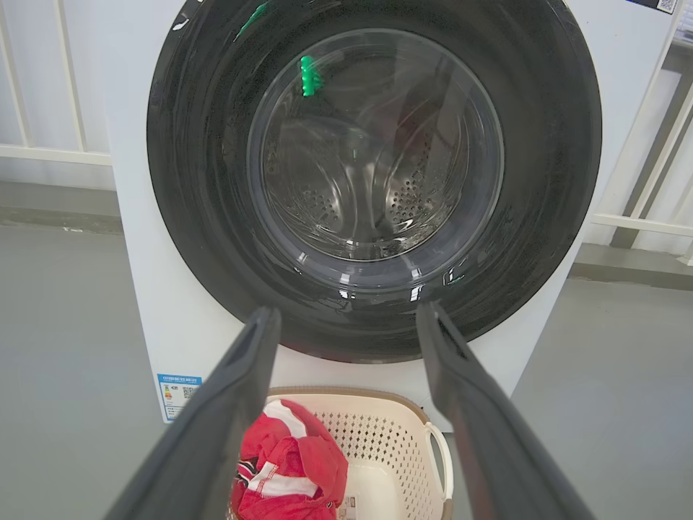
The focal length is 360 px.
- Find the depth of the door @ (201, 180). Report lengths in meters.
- Estimated at 0.377 m.
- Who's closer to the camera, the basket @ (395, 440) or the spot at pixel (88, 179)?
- Looks like the basket @ (395, 440).
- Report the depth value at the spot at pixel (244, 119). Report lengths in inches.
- About 14.3 in from the camera.
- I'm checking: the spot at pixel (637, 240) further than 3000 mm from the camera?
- no
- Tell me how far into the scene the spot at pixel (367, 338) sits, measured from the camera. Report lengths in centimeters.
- 45.3 cm, roughly.
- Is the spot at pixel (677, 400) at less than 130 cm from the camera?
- yes
